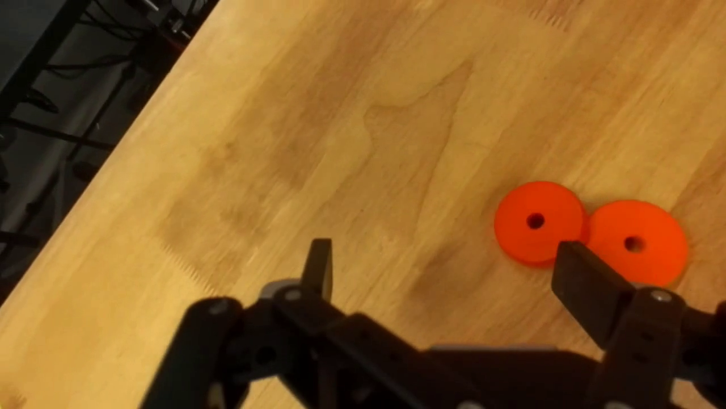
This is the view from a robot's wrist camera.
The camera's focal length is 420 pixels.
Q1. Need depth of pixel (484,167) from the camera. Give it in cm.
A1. 20.2 cm

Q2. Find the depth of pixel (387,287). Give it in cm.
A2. 20.2 cm

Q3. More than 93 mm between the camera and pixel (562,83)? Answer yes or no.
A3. yes

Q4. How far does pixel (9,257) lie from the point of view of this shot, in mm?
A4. 1411 mm

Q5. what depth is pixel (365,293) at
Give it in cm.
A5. 20.4 cm

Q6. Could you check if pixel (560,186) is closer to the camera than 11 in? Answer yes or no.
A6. yes

